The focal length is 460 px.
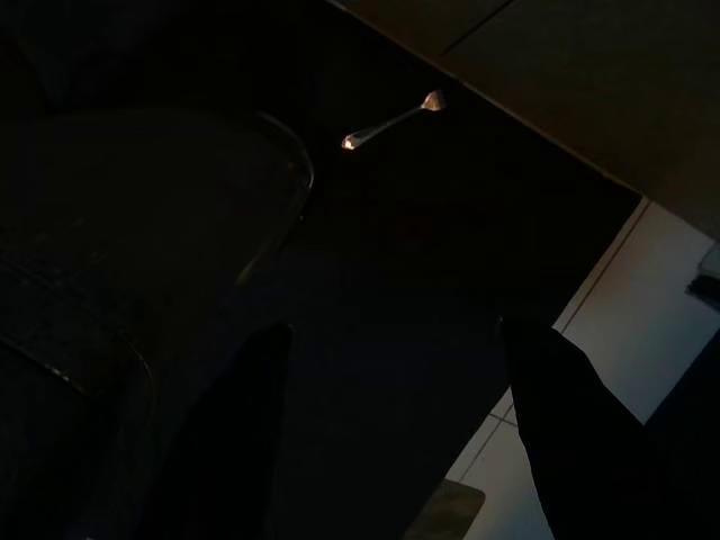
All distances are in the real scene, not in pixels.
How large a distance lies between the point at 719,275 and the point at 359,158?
0.573m

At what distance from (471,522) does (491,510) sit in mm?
44

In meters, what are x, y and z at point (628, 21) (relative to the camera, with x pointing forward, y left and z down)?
(0.259, -0.153, -0.137)

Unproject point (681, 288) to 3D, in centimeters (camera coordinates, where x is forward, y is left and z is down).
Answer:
(72.8, -51.5, 4.2)

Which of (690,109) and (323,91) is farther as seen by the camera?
(323,91)

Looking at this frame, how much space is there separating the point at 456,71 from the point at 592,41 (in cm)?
20.9

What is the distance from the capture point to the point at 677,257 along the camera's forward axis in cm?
71.7

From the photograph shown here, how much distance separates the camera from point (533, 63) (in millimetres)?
378

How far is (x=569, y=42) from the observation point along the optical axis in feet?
1.034

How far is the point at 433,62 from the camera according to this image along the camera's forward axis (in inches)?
19.80

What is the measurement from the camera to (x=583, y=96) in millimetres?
389

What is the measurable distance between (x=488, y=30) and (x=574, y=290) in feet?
1.583

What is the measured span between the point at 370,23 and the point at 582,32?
0.268 meters

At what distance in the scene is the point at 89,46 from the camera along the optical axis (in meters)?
0.558

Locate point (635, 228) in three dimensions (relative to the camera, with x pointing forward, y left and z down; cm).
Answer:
(70.5, -42.7, -5.2)

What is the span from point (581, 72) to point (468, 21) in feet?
0.321

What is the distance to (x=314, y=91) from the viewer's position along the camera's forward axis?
1.928 ft

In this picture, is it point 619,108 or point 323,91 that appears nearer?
point 619,108

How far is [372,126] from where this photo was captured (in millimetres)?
602

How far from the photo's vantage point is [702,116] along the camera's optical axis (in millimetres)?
322
